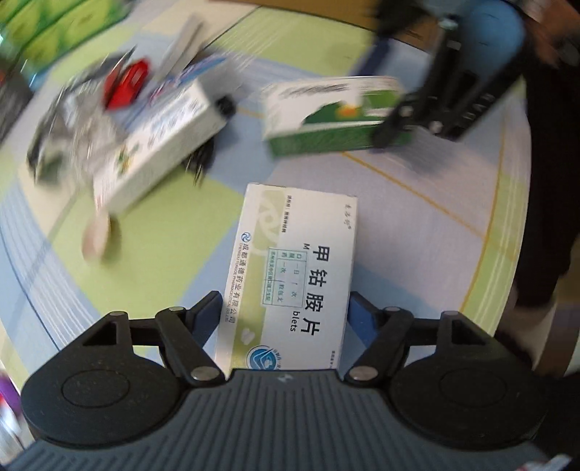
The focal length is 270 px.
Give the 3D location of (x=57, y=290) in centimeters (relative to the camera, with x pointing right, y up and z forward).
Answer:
(-21.0, -5.5, 18.1)

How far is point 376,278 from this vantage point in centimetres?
16.4

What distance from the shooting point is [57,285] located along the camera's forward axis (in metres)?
0.182

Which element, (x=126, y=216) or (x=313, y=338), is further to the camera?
(x=126, y=216)

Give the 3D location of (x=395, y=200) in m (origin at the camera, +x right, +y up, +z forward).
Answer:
(0.077, 0.021, 0.177)

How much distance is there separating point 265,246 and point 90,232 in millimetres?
166

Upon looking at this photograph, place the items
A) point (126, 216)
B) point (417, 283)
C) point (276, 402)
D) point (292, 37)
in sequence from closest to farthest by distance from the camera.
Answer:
point (276, 402) < point (417, 283) < point (126, 216) < point (292, 37)

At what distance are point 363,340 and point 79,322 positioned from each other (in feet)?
0.720

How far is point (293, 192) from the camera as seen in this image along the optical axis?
0.486ft

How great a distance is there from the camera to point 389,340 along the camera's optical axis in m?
0.075

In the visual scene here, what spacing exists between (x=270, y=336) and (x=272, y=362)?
0.013 meters

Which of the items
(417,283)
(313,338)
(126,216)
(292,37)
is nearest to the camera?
(313,338)

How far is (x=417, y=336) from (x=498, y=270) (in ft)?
0.436

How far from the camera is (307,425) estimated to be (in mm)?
44

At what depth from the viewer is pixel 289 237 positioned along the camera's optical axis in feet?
0.465

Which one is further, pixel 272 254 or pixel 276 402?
pixel 272 254

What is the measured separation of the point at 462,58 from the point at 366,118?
83 millimetres

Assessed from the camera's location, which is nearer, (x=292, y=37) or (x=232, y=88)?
(x=232, y=88)

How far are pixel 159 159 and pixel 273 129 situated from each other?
0.079 metres

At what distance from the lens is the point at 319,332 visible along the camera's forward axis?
126 millimetres

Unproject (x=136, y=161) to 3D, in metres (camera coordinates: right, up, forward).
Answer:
(-0.101, 0.047, 0.160)

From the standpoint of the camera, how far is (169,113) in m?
0.159

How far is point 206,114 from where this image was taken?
154 millimetres
